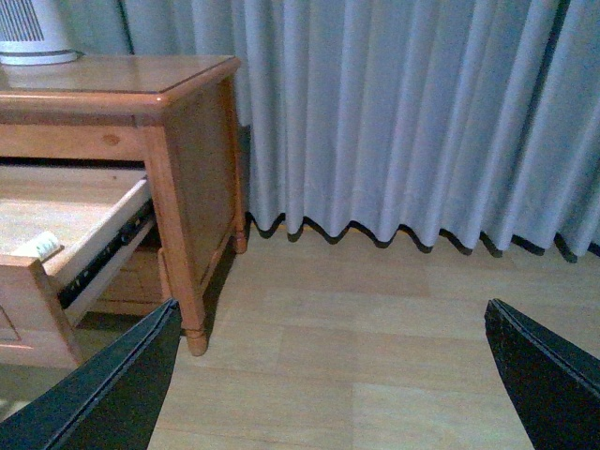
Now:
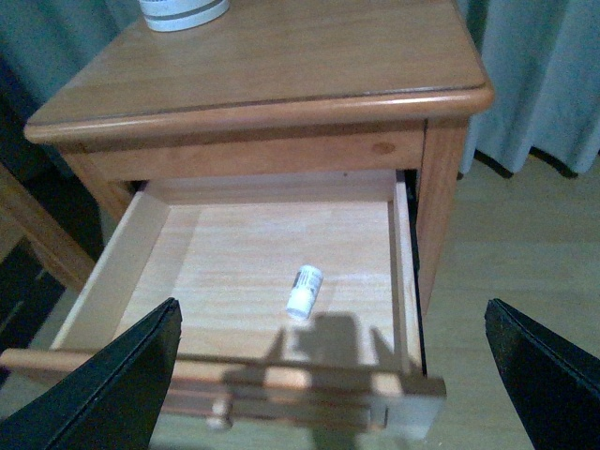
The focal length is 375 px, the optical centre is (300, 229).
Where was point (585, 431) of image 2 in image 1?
on the gripper
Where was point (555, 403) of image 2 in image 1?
on the gripper
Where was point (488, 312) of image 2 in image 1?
on the gripper
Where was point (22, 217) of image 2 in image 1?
out of view
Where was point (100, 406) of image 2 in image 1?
on the gripper
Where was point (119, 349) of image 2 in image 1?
on the gripper
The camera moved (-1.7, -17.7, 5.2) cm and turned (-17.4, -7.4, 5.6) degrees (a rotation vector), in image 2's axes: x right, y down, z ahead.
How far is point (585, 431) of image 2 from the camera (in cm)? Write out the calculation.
Match in image 1: it moves with the camera, so can't triangulate
Depth ~ 7.1 cm
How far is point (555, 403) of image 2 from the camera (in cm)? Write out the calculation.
Match in image 1: it moves with the camera, so can't triangulate
Depth ~ 7.7 cm
